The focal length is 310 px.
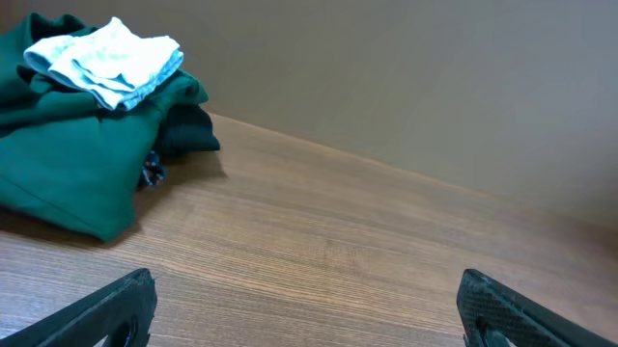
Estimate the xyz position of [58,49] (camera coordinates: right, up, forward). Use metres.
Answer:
(-0.246, 0.122, 0.303)

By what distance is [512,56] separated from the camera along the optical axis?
1.730 feet

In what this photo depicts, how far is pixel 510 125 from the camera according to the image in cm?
59.1

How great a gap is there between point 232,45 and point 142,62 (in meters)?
0.225

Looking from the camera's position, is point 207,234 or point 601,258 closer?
point 207,234

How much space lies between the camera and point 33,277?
0.238 meters

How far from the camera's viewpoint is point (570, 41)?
0.511m

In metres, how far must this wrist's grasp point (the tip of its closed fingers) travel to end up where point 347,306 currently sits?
0.238

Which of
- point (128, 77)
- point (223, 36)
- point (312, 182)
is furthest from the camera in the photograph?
point (223, 36)

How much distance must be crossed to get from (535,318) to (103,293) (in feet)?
0.322

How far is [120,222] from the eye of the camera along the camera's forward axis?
0.954 ft

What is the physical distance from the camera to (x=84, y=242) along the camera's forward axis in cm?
27.8

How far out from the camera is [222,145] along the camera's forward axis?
502mm

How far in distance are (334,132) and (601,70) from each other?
469mm

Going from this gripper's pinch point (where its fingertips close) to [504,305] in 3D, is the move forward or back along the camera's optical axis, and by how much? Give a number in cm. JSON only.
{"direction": "back", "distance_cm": 2.2}

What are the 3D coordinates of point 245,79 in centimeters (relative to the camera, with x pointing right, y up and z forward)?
(-11.6, 17.1, 56.3)

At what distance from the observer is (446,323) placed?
33.1 cm

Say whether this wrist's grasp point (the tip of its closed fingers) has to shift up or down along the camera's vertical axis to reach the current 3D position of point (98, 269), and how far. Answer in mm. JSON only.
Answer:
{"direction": "down", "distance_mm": 46}

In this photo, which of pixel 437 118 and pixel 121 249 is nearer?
pixel 121 249

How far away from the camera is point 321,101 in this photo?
0.579 meters

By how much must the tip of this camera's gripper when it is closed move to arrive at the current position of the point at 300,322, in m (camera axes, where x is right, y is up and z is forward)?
(-0.007, -0.099, 0.183)

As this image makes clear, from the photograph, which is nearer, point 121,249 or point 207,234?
point 121,249

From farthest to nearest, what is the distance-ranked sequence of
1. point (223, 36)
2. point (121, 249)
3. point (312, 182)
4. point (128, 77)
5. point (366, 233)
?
point (223, 36) → point (312, 182) → point (366, 233) → point (128, 77) → point (121, 249)

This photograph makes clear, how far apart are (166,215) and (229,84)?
1.022 ft

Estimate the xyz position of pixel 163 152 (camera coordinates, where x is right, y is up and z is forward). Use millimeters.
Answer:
(-175, 26, 373)

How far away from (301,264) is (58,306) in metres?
0.208

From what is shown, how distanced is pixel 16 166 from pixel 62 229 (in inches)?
2.54
